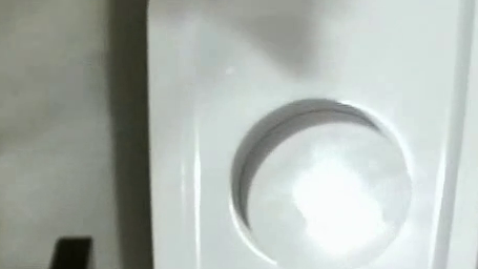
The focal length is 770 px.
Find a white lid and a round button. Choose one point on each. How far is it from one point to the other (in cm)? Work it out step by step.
White lid: pixel (328, 21), depth: about 23.4 cm
Round button: pixel (323, 189), depth: about 24.2 cm
Difference in the image plane: about 5.1 cm
Depth difference = 24.2 - 23.4 = 0.8 cm
Straight-line distance = sqrt(difference in the image plane^2 + depth difference^2) = sqrt(5.1^2 + 0.8^2) = 5.2 cm
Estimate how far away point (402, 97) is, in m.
0.24
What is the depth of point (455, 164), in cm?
24.9
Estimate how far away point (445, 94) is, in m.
0.24
